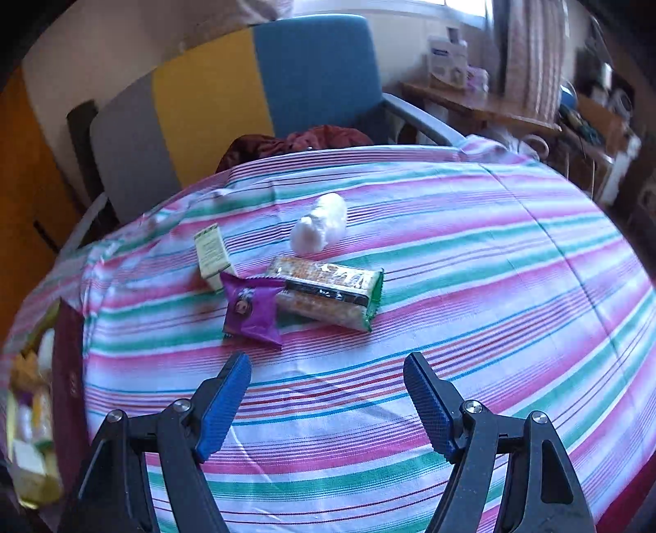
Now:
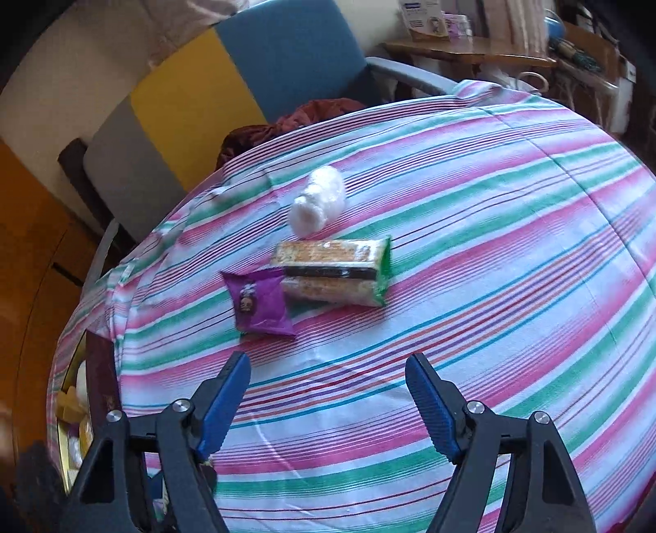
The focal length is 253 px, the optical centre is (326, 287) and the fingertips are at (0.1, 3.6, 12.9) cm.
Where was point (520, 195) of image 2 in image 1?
[503, 252]
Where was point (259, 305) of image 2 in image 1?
[254, 311]
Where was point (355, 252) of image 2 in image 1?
[350, 278]
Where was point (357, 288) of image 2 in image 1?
[347, 311]
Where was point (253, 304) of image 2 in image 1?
[248, 308]
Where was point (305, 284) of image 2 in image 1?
[299, 299]
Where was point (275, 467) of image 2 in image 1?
[245, 469]
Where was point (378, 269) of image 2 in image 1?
[369, 297]
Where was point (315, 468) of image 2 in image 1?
[287, 474]
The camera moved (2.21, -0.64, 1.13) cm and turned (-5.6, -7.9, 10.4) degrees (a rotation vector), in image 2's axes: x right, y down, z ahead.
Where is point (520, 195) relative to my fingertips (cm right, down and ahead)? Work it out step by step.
Same point in image 1: (503, 252)
Lens distortion: too large to triangulate
Estimated depth ~ 17.6 cm
Right of the camera ~ 18.5 cm
Down from the camera ~ -8.7 cm
From the fingertips = (right, down, depth) - fingertips = (18.5, -8.7, 17.6) - (0.1, 3.6, 12.9) = (18.4, -12.3, 4.7) cm
Would closing now pinch that exact spot? no
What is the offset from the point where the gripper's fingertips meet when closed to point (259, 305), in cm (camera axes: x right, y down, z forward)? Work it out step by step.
Same point in image 1: (254, 311)
Lens distortion: small
Without the rotation = (254, 311) rotated by (5.6, 7.9, -10.4) degrees = (294, 295)
Disparity in x = 294 - 259 = 35 px
Pixels from centre = 294 - 326 = -32 px
Depth = (focal length * move right - pixels from centre * move ahead) / disparity = (253 * 2.21 - (-32) * 1.13) / 35 = (559.13 - (-36.16)) / 35 = 595.29 / 35 = 17.0 cm
Right of the camera = (x - centre x) * depth / focal length = (259 - 326) * 17.0 / 253 = -4.5 cm
Down from the camera = (y - centre y) * depth / focal length = (305 - 287) * 17.0 / 253 = 1.2 cm
From the fingertips = (right, down, depth) - fingertips = (-4.5, 1.2, 17.0) - (0.1, 3.6, 12.9) = (-4.6, -2.4, 4.1) cm
Would closing now pinch that exact spot? no
